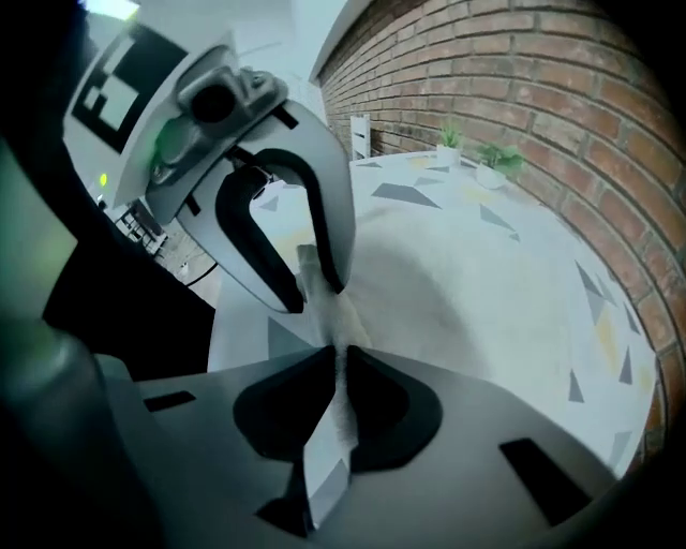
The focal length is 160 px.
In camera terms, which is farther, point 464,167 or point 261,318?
point 464,167

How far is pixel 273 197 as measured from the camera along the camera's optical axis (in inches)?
12.82

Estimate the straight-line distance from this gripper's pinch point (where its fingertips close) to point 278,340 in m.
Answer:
0.06

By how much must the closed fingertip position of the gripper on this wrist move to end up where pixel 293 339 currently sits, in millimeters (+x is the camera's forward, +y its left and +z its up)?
(22, 37, -5)

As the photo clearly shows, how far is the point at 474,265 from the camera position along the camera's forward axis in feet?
0.47

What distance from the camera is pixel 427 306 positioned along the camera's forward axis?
0.13 metres

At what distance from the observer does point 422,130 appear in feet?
1.47

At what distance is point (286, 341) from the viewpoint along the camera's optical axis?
0.419 feet

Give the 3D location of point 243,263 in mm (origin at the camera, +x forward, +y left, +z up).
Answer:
(84, 58, 4)

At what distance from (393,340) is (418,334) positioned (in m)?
0.02

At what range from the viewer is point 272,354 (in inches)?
4.77

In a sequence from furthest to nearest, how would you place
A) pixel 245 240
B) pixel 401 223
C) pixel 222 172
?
pixel 401 223, pixel 245 240, pixel 222 172

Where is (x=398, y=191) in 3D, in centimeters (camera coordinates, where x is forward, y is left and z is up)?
(26.0, -9.4, 14.0)

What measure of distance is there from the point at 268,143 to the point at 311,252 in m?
0.10

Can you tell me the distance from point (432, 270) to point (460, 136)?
0.49 metres

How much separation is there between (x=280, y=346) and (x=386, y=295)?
10.3 centimetres

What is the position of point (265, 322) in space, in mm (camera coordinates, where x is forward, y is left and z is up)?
(142, 76, -49)

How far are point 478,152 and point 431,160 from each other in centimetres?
13.5

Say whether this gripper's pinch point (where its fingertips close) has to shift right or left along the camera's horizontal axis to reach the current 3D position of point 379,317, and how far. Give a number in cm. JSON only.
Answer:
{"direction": "right", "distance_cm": 3.6}

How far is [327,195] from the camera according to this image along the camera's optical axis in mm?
79

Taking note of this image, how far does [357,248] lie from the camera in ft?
0.61

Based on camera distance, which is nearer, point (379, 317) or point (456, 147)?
point (379, 317)

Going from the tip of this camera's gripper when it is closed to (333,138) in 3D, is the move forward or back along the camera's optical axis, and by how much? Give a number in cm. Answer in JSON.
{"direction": "back", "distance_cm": 3.8}

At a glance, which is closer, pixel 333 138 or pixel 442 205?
pixel 333 138

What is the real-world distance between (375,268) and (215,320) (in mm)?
186

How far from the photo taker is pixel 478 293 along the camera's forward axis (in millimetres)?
126

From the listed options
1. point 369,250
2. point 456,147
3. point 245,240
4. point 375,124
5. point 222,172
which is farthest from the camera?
point 375,124
